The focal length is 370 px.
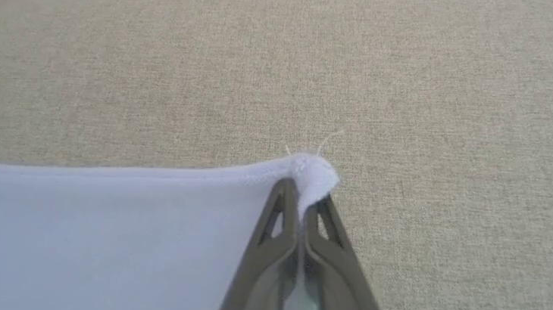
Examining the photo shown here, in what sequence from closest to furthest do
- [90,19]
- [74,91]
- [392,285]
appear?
[392,285], [74,91], [90,19]

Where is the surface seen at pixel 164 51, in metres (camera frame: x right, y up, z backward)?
(-0.073, 0.068, -0.247)

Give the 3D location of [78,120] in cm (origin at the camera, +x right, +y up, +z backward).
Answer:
(-11.6, 2.0, -22.1)

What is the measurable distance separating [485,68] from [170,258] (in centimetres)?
20.9

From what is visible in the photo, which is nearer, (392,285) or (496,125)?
(392,285)

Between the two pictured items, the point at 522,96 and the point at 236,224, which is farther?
the point at 522,96

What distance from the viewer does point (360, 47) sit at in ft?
0.786

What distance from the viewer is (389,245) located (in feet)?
0.572

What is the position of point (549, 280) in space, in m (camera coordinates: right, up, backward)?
(0.124, -0.057, -0.164)

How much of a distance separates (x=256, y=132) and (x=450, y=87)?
118 millimetres

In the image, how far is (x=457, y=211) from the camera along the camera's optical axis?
0.591ft

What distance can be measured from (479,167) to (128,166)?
0.186 meters

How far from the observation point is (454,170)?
0.626ft

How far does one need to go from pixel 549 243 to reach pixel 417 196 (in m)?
0.064

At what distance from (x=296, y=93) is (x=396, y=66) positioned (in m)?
0.065

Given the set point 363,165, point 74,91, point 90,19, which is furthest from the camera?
point 90,19

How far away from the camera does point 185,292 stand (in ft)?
0.524

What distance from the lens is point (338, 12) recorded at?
260 mm

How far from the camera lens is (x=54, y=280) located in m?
0.168

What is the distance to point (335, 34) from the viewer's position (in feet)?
0.812

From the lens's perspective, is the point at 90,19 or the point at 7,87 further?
the point at 90,19

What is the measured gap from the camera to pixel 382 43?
240 mm
